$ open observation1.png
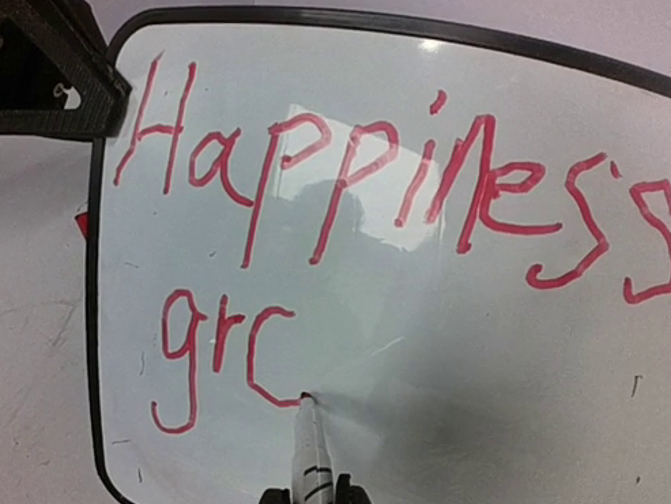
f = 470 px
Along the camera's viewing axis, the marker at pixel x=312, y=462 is ninety-eight millimetres out.
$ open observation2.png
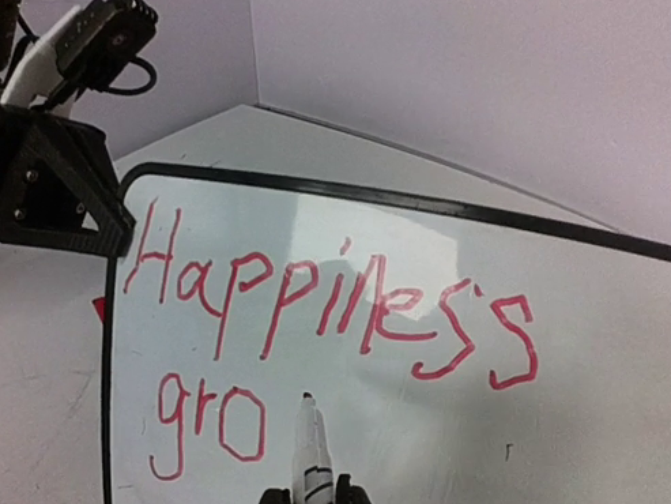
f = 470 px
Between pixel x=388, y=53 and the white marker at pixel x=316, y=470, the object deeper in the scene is pixel x=388, y=53.
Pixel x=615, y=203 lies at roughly five hundred eighteen millimetres from the camera.
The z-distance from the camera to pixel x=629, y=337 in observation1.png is one hundred twelve millimetres.
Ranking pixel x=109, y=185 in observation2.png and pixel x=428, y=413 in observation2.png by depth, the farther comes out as pixel x=109, y=185 in observation2.png.
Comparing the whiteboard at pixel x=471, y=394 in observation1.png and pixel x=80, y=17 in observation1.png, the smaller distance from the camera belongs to the whiteboard at pixel x=471, y=394 in observation1.png.
